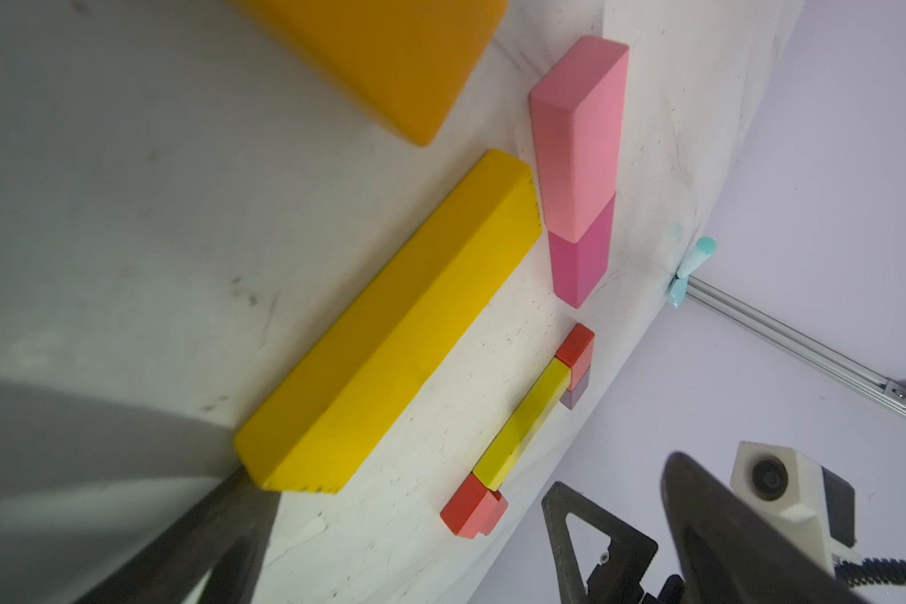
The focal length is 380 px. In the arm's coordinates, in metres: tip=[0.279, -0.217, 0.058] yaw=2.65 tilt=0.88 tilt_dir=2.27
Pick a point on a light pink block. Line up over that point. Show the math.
Light pink block: at (579, 137)
Going straight down, the gripper lands at: (409, 409)
Offset right in the picture ≈ 0.070 m
Offset up in the picture ≈ 0.050 m
Picture right, in the arm's axes = (cos(yaw), sin(yaw)) = (cos(2.65), sin(2.65)) = (-0.882, 0.472)
Picture up, in the arm's axes = (-sin(yaw), cos(yaw)) = (-0.472, -0.882)
Move = offset right * picture right + offset up * picture up = 0.070 * (-0.882, 0.472) + 0.050 * (-0.472, -0.882) = (-0.085, -0.011) m
Target = tip + move = (0.279, -0.217) + (-0.085, -0.011) = (0.194, -0.228) m
Distance to move = sqrt((-0.085)^2 + (-0.011)^2) = 0.086 m
Lined up already (within 0.02 m)? 0.086 >= 0.02, so no
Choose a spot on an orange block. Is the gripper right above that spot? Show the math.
Orange block: at (351, 9)
Going straight down, the gripper lands at: (409, 409)
Offset right in the picture ≈ 0.005 m (measured in the arm's xy plane; from this camera angle, the point appears left of the landing spot)
Offset up in the picture ≈ 0.091 m
Picture right, in the arm's axes = (cos(yaw), sin(yaw)) = (cos(2.65), sin(2.65)) = (-0.882, 0.472)
Picture up, in the arm's axes = (-sin(yaw), cos(yaw)) = (-0.472, -0.882)
Move = offset right * picture right + offset up * picture up = 0.005 * (-0.882, 0.472) + 0.091 * (-0.472, -0.882) = (-0.047, -0.078) m
Target = tip + move = (0.279, -0.217) + (-0.047, -0.078) = (0.232, -0.295) m
Distance to move = sqrt((-0.047)^2 + (-0.078)^2) = 0.091 m
Lined up (within 0.02 m)? 0.091 >= 0.02, so no
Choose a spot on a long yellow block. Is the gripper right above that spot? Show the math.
Long yellow block: at (394, 323)
Going straight down, the gripper lands at: (409, 409)
Offset right in the picture ≈ 0.002 m
Offset up in the picture ≈ 0.033 m
Picture right, in the arm's axes = (cos(yaw), sin(yaw)) = (cos(2.65), sin(2.65)) = (-0.882, 0.472)
Picture up, in the arm's axes = (-sin(yaw), cos(yaw)) = (-0.472, -0.882)
Move = offset right * picture right + offset up * picture up = 0.002 * (-0.882, 0.472) + 0.033 * (-0.472, -0.882) = (-0.017, -0.028) m
Target = tip + move = (0.279, -0.217) + (-0.017, -0.028) = (0.262, -0.245) m
Distance to move = sqrt((-0.017)^2 + (-0.028)^2) = 0.033 m
Lined up (within 0.02 m)? 0.033 >= 0.02, so no
